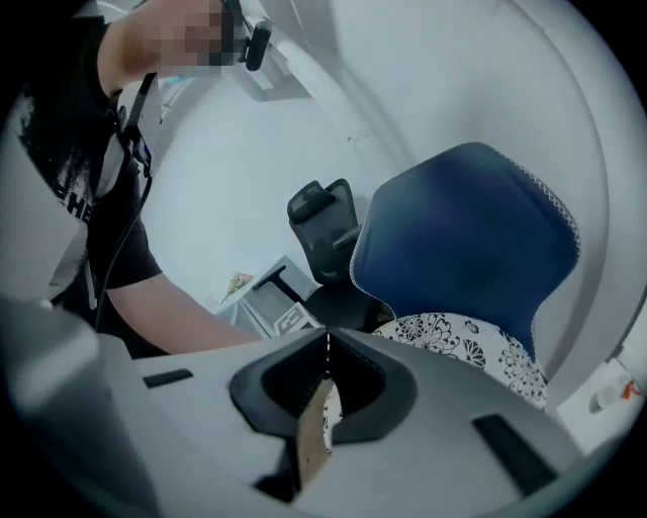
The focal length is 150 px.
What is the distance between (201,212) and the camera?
1.277m

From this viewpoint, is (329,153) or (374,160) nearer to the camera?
(374,160)

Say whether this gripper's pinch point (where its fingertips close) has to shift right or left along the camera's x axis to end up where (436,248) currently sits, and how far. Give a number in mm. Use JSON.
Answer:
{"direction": "right", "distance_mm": 231}

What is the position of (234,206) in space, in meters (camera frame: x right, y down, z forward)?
(-0.813, -0.432, 1.206)

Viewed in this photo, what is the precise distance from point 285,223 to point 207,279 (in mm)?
1251

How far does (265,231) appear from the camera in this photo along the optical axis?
4.043 feet

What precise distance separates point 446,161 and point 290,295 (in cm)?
98.0

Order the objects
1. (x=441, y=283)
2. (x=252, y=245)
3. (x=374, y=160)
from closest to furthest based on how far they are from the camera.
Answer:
(x=441, y=283)
(x=374, y=160)
(x=252, y=245)

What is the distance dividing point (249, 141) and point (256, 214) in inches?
24.96

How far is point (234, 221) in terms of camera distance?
124.9 cm

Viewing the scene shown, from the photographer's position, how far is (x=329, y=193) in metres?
0.858

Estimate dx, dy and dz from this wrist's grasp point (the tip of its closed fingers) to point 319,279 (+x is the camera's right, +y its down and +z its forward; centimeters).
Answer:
(-3.1, 11.6, 94.1)

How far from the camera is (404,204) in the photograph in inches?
11.82

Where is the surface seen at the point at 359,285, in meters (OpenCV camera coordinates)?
(0.094, 0.084, 0.411)

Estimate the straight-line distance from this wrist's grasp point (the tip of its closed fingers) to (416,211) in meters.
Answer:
0.300

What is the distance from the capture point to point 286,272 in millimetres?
1101

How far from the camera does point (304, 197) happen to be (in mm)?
926

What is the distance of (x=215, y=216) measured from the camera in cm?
126.2

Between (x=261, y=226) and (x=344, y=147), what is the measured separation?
35.32 inches

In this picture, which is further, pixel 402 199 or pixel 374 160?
pixel 374 160

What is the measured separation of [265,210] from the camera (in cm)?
117.9

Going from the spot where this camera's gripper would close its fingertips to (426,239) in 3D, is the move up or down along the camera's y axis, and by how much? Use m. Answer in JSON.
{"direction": "up", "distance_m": 0.086}

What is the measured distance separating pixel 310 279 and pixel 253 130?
134.7 cm

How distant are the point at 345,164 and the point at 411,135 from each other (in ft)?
1.843

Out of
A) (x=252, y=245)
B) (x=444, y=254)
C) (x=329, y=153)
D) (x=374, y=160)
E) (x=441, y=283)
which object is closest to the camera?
(x=444, y=254)

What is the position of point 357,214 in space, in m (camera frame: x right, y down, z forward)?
(0.234, -0.297, 1.085)

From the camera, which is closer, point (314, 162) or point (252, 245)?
point (314, 162)
